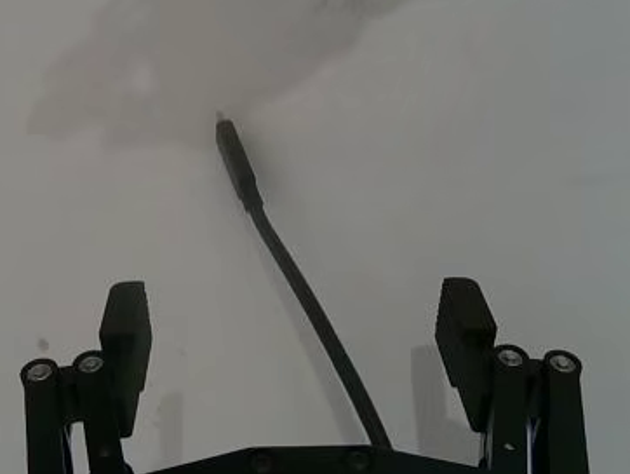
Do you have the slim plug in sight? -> Yes.
